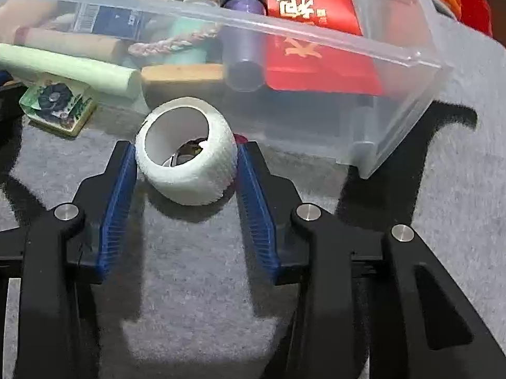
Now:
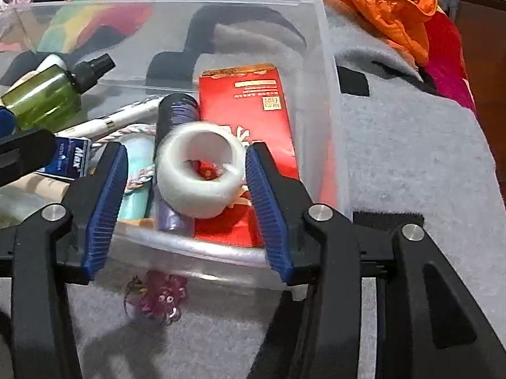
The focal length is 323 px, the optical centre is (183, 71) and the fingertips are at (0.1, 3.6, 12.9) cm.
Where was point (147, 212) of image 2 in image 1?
[210, 60]
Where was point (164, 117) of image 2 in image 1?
out of view
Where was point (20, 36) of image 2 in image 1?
out of view
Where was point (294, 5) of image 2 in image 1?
out of view
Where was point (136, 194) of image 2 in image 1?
[195, 49]
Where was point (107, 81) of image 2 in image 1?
out of view
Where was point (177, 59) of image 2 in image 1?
out of view
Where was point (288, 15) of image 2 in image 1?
out of view
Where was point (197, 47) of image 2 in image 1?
out of view
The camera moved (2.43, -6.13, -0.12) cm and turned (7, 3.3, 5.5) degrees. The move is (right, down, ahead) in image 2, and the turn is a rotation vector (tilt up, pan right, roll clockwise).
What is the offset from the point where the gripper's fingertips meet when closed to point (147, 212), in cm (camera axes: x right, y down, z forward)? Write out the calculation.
Match in image 1: (210, 60)
Lens distortion: too large to triangulate
Estimated depth ≈ 17.0 cm
Right of the camera ≈ -2.0 cm
Down from the camera ≈ 8.0 cm
From the fingertips = (right, down, depth) − fingertips = (-2.0, 8.0, 17.0) − (0.1, 3.6, 12.9) = (-2.1, 4.4, 4.1) cm
Between the fingers? no
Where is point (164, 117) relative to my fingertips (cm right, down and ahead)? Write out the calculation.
Match in image 1: out of view, so can't triangulate
Estimated depth ≈ 18.6 cm
Right of the camera = (x − centre x) × depth / focal length = (164 − 183) × 18.6 / 323 = -1.1 cm
Down from the camera = (y − centre y) × depth / focal length = (117 − 71) × 18.6 / 323 = 2.6 cm
From the fingertips = (right, down, depth) − fingertips = (-1.1, 2.6, 18.6) − (0.1, 3.6, 12.9) = (-1.2, -1.0, 5.7) cm
Between the fingers? no
